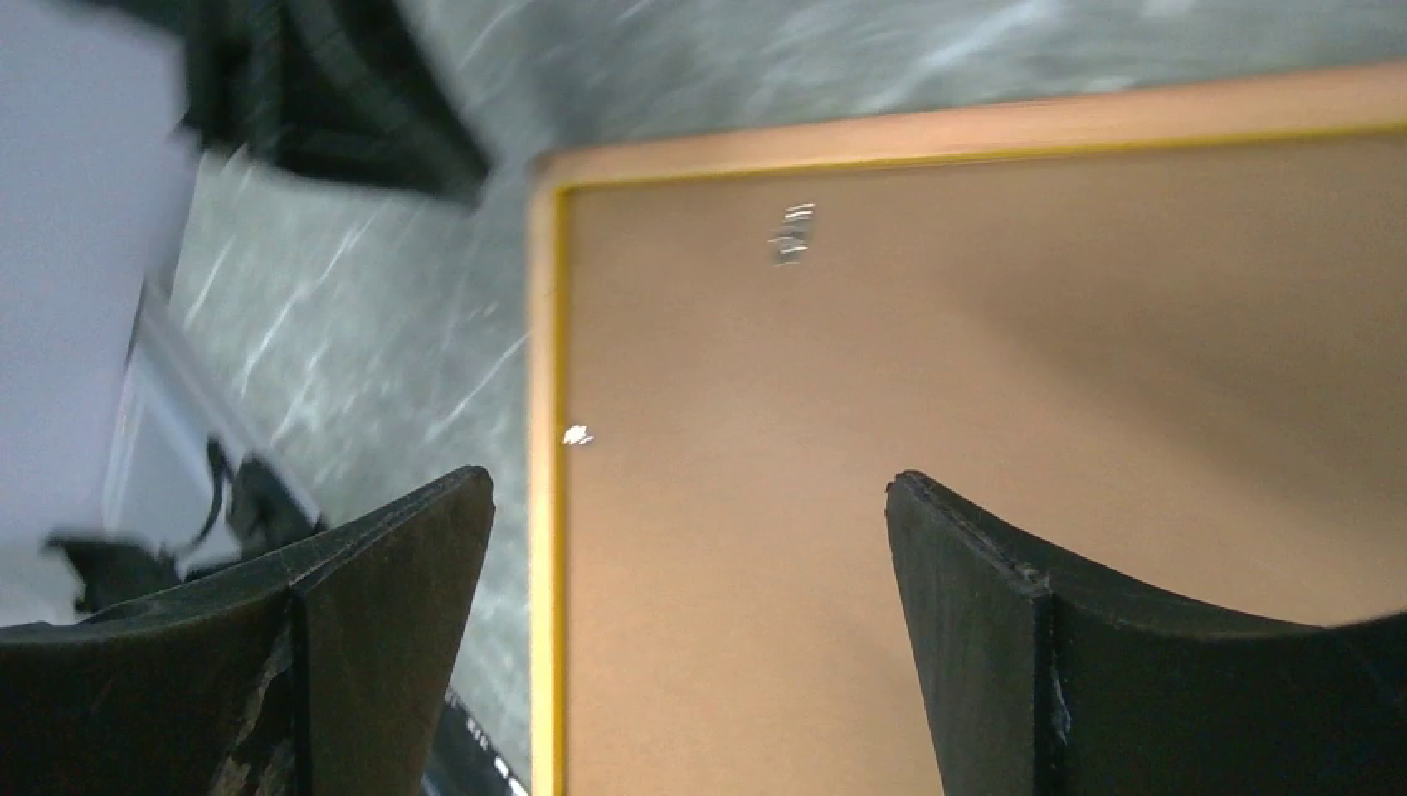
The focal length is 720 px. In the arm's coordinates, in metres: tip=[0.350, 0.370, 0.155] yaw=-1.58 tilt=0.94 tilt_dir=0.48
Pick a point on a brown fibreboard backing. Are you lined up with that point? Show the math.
Brown fibreboard backing: pixel (1092, 332)
Going straight down, the gripper lands at: (909, 422)
Error right in the image ≈ 0.060 m
Error up in the image ≈ 0.034 m
Image right, in the arm's axes = (cos(yaw), sin(yaw)) = (cos(-1.58), sin(-1.58)) = (-0.009, -1.000)
Image up, in the arm's axes = (-sin(yaw), cos(yaw)) = (1.000, -0.009)
Move = error right × image right + error up × image up = 0.060 × (-0.009, -1.000) + 0.034 × (1.000, -0.009) = (0.033, -0.060) m
Target = tip + move = (0.350, 0.370) + (0.033, -0.060) = (0.383, 0.310) m
Distance to move = √(0.033² + (-0.060)²) = 0.068 m
Lined up (within 0.02 m)? 0.068 ≥ 0.02, so no
